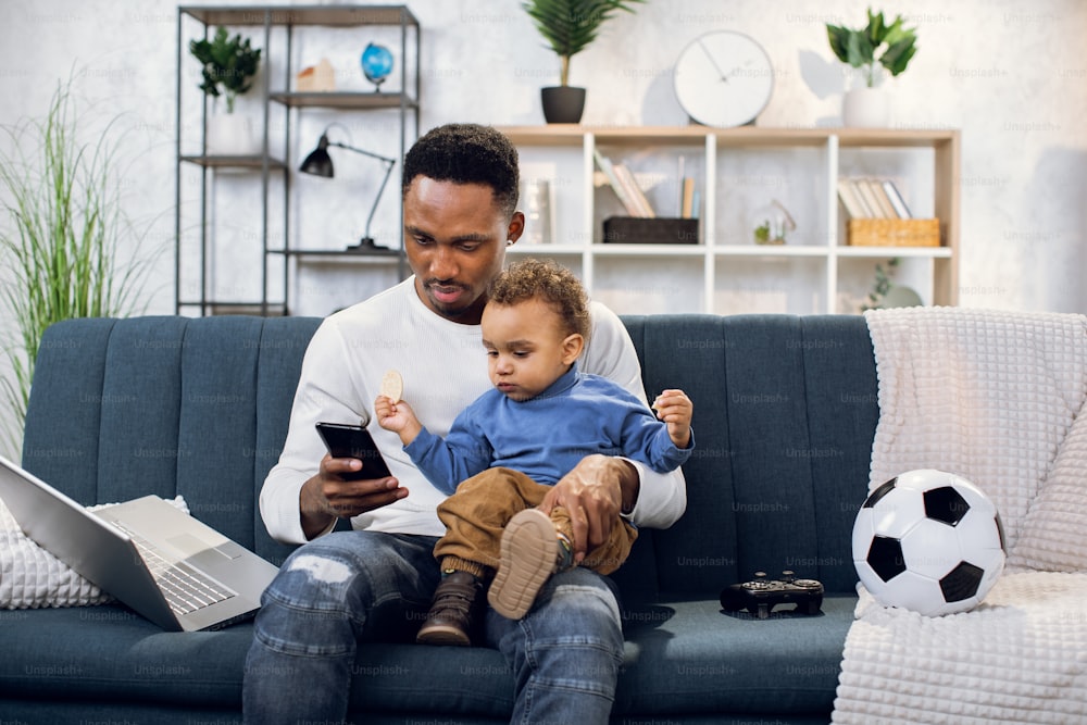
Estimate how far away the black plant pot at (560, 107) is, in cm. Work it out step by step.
Edges: (540, 101), (585, 101)
True span ≈ 16.1 cm
Span in pixels = 585 - 540 = 45 px
Focal length ≈ 1040 px
Depth = focal length × true span / span in pixels = 1040 × 16.1 / 45 = 372.1 cm
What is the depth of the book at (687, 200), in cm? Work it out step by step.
Edges: (688, 177), (685, 218)
True span ≈ 15.4 cm
Span in pixels = √((688 - 685)² + (218 - 177)²) = 41 px
Depth = focal length × true span / span in pixels = 1040 × 15.4 / 41 = 390.6 cm
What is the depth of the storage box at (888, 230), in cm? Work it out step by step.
Edges: (846, 232), (941, 232)
True span ≈ 34.2 cm
Span in pixels = 941 - 846 = 95 px
Depth = focal length × true span / span in pixels = 1040 × 34.2 / 95 = 374.4 cm
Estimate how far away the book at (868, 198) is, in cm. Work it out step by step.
Edges: (857, 179), (878, 218)
True span ≈ 16.3 cm
Span in pixels = √((878 - 857)² + (218 - 179)²) = 44 px
Depth = focal length × true span / span in pixels = 1040 × 16.3 / 44 = 385.3 cm
